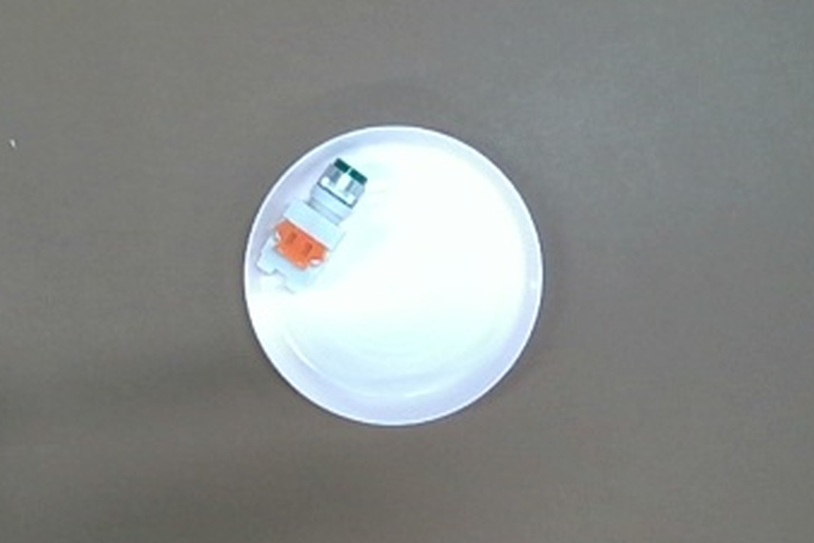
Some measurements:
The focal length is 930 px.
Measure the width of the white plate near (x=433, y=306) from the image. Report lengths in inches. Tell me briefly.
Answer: The white plate near (x=433, y=306) is roughly 7.3 in across.
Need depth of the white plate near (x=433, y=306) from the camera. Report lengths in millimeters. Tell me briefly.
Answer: From the viewpoint of this photo, the white plate near (x=433, y=306) is 587 mm away.
